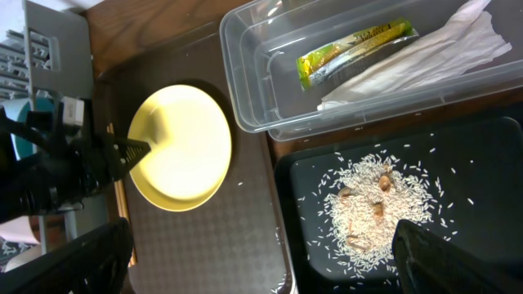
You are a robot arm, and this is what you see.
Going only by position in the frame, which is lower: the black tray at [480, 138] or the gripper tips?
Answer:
The gripper tips
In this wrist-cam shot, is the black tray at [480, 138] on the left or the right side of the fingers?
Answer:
Right
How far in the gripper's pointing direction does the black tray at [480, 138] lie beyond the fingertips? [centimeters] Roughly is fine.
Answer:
19 cm
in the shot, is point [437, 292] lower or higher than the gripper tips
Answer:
Lower
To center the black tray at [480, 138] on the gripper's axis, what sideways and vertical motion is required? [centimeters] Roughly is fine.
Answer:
Right 23 cm / down 4 cm
